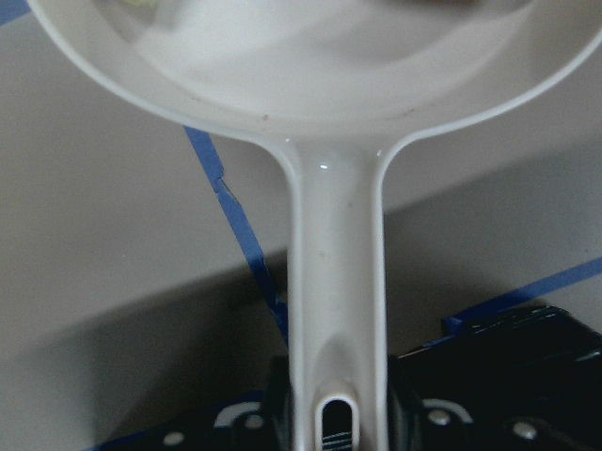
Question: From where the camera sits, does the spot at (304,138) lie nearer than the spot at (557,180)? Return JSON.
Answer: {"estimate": true}

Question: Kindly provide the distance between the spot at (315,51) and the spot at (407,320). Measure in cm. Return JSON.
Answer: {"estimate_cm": 15}

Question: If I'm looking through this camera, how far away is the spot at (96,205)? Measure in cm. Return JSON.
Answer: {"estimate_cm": 23}

